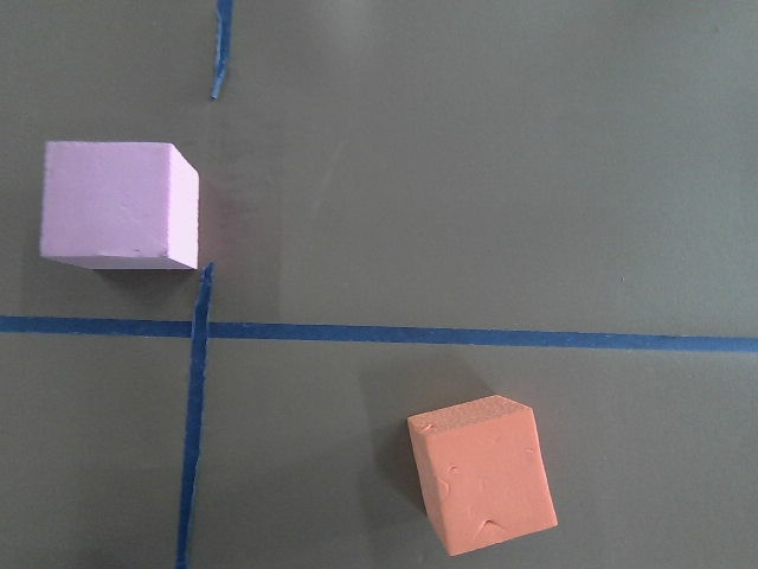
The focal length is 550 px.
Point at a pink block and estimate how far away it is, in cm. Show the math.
Position in the image: (120, 202)
Endpoints: (43, 204), (197, 206)
Apparent size = √((197 − 43)² + (206 − 204)²) = 154 px
Real size ≈ 8.0 cm
Distance from the camera = focal length × real size ÷ apparent size = 550 × 8.0 ÷ 154 = 28.6 cm
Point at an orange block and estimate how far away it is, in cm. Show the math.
Position in the image: (486, 491)
Endpoints: (422, 488), (540, 458)
Apparent size = √((540 − 422)² + (488 − 458)²) = 122 px
Real size ≈ 6.8 cm
Distance from the camera = focal length × real size ÷ apparent size = 550 × 6.8 ÷ 122 = 30.7 cm
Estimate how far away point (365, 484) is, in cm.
33.6
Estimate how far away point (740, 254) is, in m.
0.373
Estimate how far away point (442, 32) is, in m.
0.367
